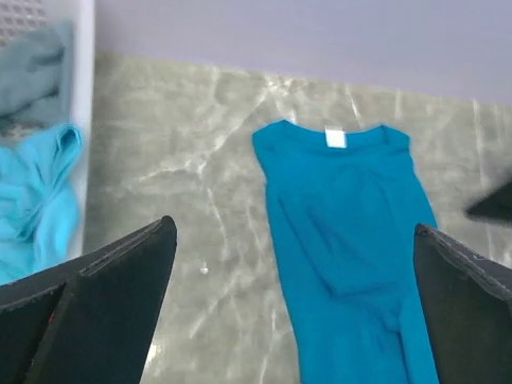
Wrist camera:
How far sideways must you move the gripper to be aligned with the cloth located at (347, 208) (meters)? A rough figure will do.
Should be 0.05 m to the right.
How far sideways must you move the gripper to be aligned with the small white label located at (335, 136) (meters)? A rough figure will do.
Should be 0.04 m to the right.
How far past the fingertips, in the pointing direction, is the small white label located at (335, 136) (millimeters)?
About 324 mm along the axis.
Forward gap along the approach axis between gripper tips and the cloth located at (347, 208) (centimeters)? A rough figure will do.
Roughly 22 cm ahead of the tips.
